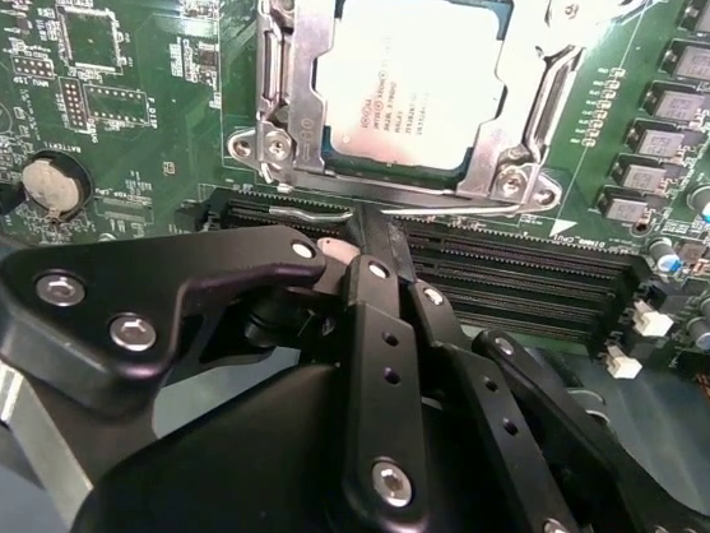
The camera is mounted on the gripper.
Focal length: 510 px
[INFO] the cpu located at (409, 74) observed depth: 5 in
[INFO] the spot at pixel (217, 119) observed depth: 6 in
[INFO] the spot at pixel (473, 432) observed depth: 3 in
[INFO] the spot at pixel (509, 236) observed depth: 7 in
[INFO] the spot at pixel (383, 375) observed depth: 3 in
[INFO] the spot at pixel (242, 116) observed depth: 6 in
